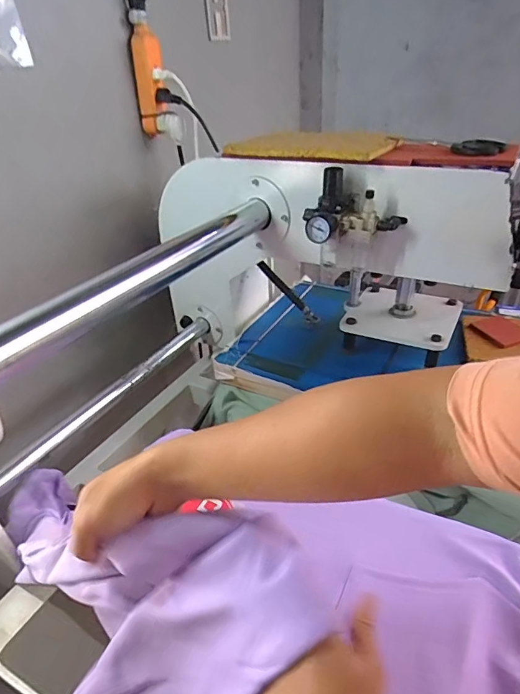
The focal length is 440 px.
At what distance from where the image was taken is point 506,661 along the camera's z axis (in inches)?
16.86

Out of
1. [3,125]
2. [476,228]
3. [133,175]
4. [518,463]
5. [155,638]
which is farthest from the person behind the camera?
[133,175]

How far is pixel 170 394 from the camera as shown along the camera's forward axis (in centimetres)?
105.4

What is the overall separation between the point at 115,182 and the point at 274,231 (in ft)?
1.177

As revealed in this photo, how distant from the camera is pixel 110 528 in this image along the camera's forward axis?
0.353m

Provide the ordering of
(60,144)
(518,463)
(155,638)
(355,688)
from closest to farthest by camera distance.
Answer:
1. (518,463)
2. (355,688)
3. (155,638)
4. (60,144)

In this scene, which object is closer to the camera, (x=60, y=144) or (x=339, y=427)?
(x=339, y=427)

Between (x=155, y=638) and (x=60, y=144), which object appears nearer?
(x=155, y=638)

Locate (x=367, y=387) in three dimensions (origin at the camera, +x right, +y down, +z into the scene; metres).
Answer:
(0.074, 0.029, 0.300)

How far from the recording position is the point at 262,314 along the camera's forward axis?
1.031 metres

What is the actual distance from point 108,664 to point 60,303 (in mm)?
354

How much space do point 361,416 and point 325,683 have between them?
17.7 centimetres

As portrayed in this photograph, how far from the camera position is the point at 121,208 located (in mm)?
954

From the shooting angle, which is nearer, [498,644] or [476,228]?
[498,644]

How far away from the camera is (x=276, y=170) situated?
74.9cm

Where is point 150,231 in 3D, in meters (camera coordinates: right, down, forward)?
(-0.241, -0.253, 1.014)

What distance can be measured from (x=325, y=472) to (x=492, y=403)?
0.117 m

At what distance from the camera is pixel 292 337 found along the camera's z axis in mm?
914

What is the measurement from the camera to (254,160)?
0.752m

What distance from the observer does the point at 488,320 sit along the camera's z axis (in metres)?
0.902

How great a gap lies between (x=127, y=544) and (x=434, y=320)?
2.231ft

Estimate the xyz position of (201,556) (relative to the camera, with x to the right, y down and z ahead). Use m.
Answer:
(-0.049, 0.178, 0.360)

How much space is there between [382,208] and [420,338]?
8.95 inches
